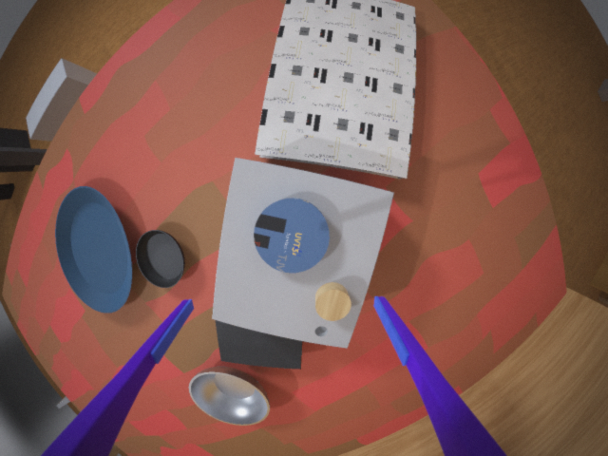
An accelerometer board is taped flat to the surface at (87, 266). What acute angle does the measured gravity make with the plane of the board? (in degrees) 90 deg
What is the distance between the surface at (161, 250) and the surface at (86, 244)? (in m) 0.15 metres
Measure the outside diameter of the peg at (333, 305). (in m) 0.03 metres
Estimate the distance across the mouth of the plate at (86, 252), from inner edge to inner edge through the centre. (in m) 0.18 metres
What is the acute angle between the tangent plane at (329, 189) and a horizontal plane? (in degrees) 0 deg
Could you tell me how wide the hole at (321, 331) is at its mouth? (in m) 0.01 metres
